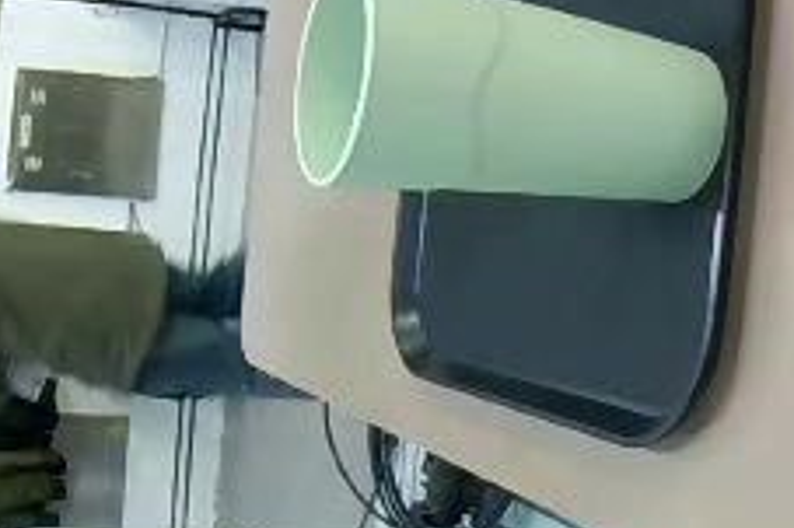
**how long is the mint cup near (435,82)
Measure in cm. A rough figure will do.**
Roughly 17 cm

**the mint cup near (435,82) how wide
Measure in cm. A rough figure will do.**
Roughly 7 cm

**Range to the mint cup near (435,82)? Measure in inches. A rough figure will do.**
Roughly 17 in

